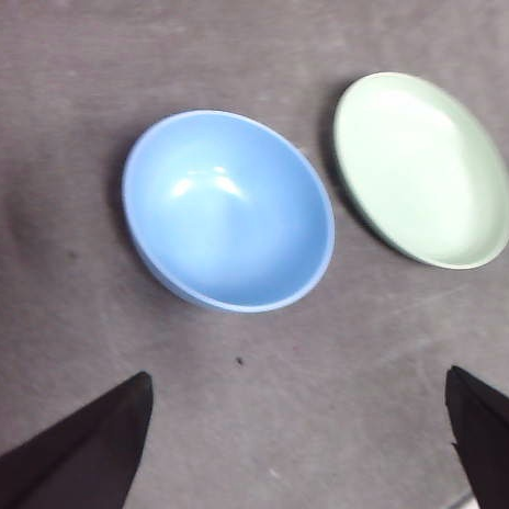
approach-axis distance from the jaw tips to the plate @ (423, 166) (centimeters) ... 38.8
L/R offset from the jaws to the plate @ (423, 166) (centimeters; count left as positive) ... -12.0
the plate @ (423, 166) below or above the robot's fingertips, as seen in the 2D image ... above
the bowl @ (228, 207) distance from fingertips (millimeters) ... 255
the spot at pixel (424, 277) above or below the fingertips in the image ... above
